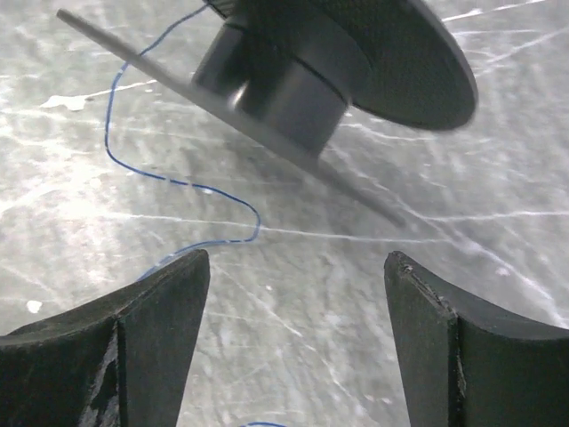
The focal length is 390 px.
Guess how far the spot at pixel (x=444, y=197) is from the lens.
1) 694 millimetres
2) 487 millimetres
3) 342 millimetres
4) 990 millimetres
3
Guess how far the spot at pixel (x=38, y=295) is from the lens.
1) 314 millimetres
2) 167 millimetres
1
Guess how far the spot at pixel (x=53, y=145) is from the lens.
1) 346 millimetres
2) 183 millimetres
1
